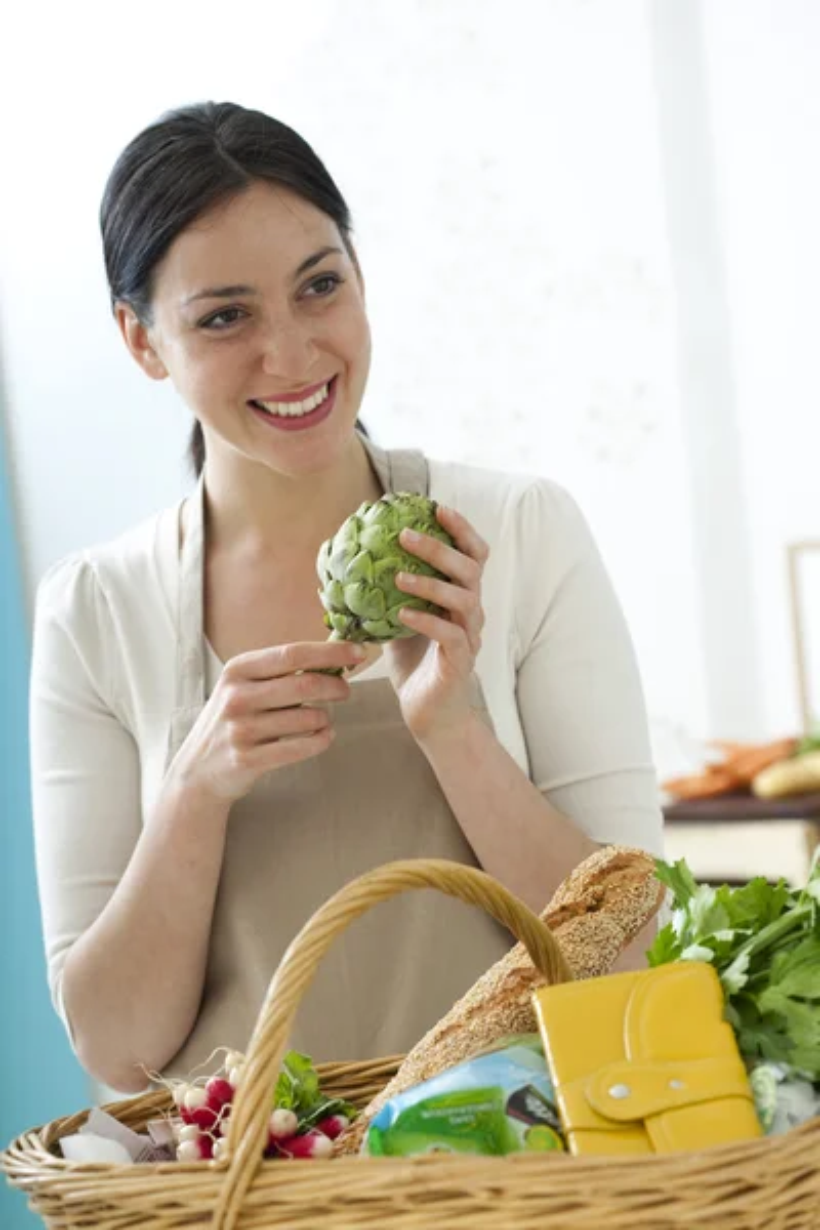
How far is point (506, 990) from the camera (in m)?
1.351
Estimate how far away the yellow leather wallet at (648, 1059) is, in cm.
118.7
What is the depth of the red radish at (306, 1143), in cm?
127.7
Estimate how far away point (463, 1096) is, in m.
1.193
